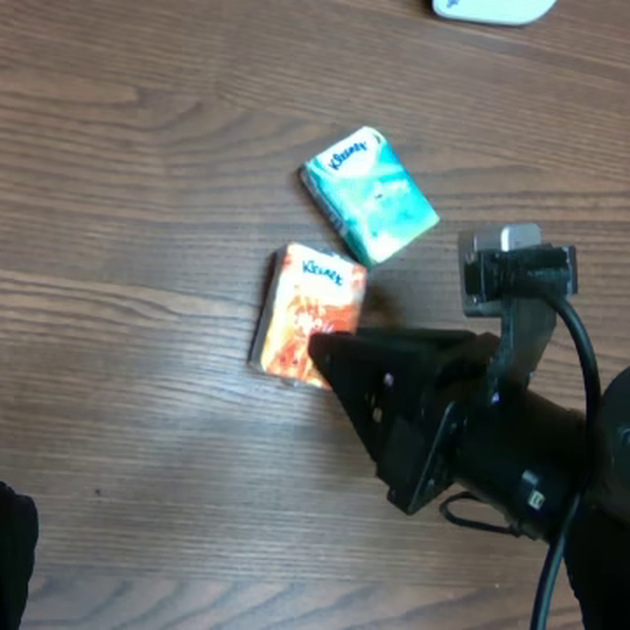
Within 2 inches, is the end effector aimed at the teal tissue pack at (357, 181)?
Yes.

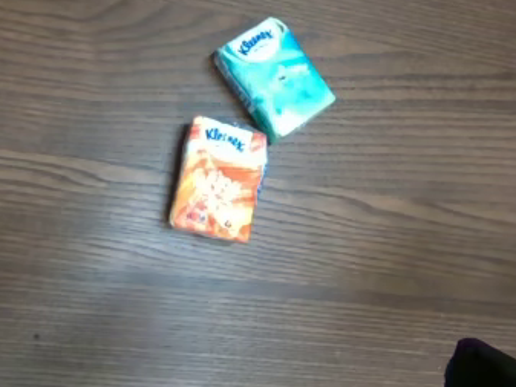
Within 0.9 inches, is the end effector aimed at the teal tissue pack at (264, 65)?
No.

